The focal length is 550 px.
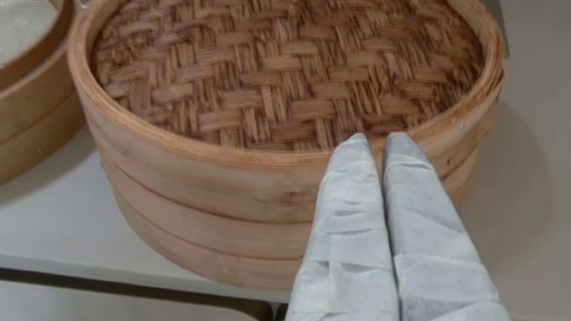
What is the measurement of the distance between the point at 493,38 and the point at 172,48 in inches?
8.22

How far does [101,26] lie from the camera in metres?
0.38

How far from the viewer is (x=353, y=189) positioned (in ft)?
0.37

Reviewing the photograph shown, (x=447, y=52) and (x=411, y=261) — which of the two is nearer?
(x=411, y=261)

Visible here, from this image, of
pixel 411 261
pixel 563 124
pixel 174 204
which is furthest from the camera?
pixel 563 124

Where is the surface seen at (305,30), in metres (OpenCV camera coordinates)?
(0.014, -0.085, 0.358)

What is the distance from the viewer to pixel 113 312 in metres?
0.39

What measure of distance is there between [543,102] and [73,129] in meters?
0.41

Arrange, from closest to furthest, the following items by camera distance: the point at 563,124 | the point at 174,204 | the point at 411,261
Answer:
the point at 411,261 → the point at 174,204 → the point at 563,124

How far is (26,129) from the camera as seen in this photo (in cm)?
41.7

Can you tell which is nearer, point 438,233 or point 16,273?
point 438,233

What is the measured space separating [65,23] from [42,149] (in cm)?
10.4

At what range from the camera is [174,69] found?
0.34m

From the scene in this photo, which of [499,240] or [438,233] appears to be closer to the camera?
[438,233]

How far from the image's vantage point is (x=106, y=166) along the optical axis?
0.35 meters

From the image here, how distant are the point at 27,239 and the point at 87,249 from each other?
4.4cm

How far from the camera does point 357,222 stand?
10.4 cm

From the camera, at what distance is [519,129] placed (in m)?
0.46

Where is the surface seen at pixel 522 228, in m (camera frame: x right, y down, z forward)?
(0.173, 0.049, 0.384)

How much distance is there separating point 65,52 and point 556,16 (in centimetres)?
51.0

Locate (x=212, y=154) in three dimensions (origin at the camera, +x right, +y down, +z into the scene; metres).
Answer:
(-0.036, -0.003, 0.282)

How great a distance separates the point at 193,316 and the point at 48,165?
171 millimetres

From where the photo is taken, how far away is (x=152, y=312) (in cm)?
37.7
